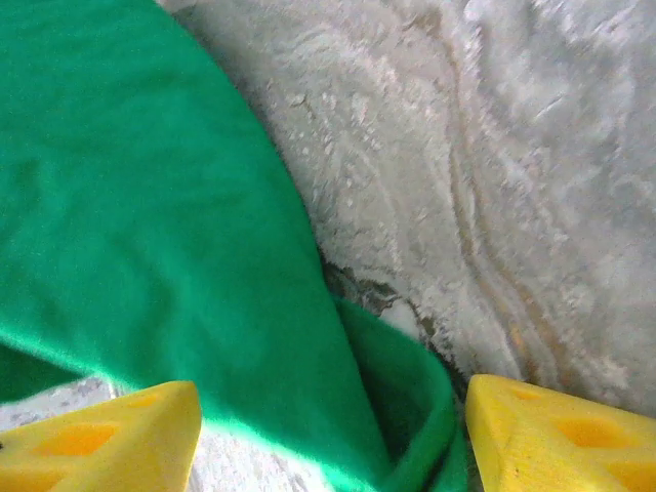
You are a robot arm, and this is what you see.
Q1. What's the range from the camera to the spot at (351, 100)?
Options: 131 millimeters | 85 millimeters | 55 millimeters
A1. 131 millimeters

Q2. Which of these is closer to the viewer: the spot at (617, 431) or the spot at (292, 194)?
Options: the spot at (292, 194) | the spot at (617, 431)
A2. the spot at (617, 431)

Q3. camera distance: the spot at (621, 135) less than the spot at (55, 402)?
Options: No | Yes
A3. Yes

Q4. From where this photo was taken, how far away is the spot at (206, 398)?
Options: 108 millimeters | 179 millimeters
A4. 108 millimeters

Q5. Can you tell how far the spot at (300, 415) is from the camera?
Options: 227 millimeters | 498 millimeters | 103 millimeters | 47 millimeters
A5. 103 millimeters

